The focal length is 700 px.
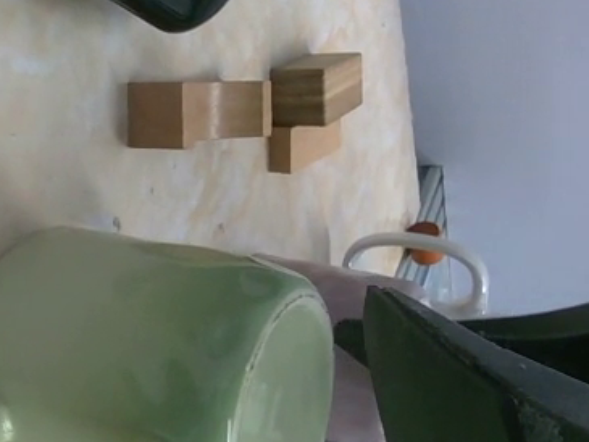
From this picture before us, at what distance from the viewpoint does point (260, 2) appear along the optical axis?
13.83 inches

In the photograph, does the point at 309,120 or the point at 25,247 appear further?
the point at 309,120

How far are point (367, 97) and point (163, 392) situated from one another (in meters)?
0.389

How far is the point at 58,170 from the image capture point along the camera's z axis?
0.225m

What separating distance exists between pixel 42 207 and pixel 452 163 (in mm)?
579

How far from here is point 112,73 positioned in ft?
0.809

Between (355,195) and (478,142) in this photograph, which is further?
(478,142)

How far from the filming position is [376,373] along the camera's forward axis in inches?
5.75

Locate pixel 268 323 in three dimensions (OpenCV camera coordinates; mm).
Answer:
(-7, 26, 178)

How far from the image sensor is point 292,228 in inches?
16.51

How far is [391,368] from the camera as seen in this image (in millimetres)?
137

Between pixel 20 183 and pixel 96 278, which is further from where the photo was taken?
pixel 20 183

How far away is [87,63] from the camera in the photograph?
0.234 m

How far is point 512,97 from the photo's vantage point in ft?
2.208

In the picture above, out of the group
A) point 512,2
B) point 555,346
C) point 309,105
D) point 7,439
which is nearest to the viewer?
point 7,439

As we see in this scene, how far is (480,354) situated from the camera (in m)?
0.111

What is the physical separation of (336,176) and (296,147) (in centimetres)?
10.3

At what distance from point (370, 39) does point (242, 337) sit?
1.260ft

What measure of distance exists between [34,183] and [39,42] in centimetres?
4.5

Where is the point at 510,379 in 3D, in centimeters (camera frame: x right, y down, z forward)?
(2.8, 2.1, 10.0)

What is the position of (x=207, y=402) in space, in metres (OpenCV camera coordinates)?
(-0.021, 0.043, 0.164)

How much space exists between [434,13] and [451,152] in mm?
156

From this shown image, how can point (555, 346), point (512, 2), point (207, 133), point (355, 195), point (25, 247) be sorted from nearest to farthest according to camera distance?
point (25, 247), point (555, 346), point (207, 133), point (355, 195), point (512, 2)
